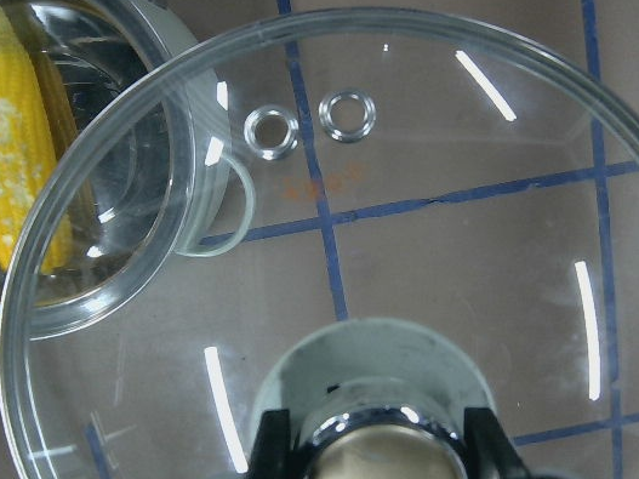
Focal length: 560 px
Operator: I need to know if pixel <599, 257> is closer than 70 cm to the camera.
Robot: Yes
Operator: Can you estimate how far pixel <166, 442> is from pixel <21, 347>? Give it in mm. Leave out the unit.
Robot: 290
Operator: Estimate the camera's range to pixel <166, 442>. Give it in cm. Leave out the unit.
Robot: 45.2
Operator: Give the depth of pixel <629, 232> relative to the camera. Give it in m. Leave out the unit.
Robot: 0.473
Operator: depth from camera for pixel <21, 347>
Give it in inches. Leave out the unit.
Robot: 7.6
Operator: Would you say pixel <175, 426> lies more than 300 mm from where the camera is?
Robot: Yes
